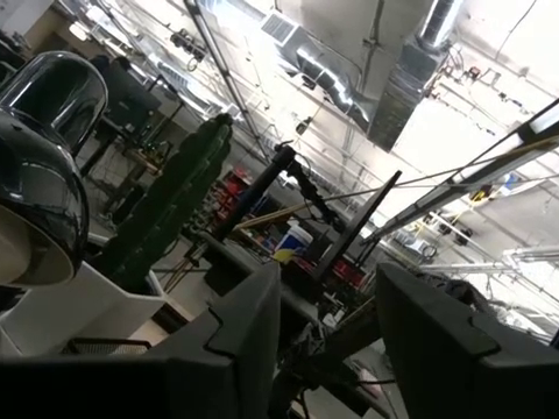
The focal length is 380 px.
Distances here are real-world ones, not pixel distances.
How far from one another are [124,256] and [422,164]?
4.409m

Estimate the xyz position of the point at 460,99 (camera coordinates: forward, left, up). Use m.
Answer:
(3.151, -1.548, 0.941)

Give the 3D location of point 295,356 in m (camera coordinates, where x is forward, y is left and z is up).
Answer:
(0.717, -0.031, -0.282)

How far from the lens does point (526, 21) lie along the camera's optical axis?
7.593 ft

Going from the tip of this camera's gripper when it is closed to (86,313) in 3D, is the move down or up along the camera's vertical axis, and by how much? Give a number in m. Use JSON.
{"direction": "down", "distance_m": 0.088}

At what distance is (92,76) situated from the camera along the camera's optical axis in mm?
272

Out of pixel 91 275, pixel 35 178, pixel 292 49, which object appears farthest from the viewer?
pixel 292 49

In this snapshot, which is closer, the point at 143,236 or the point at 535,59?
the point at 143,236

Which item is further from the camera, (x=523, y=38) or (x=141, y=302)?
(x=523, y=38)

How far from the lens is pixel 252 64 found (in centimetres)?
496.5

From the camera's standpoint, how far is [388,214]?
4.752m

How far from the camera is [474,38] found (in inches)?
105.47

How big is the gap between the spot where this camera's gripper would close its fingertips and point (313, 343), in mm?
631

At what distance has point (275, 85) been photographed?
495.6 centimetres

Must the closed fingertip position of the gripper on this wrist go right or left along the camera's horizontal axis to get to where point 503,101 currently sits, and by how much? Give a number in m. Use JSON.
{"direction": "right", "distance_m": 1.762}

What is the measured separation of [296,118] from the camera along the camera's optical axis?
521.6 cm

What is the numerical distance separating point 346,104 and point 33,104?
3882 millimetres

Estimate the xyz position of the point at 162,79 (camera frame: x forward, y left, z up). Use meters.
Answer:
(5.069, 1.548, 1.722)

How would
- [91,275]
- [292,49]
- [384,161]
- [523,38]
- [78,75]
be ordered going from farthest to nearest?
[384,161] > [292,49] > [523,38] > [91,275] > [78,75]

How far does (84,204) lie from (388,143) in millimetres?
4077

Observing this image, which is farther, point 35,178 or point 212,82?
point 212,82

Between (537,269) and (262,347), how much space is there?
487.5cm

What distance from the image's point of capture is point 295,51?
3621 mm

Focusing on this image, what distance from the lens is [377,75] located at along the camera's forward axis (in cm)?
374.5

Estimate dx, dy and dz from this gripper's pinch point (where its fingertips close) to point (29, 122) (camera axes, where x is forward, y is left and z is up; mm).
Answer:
(112, 158, 70)

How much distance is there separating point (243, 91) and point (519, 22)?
3513 mm

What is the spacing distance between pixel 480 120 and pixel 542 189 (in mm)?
1009
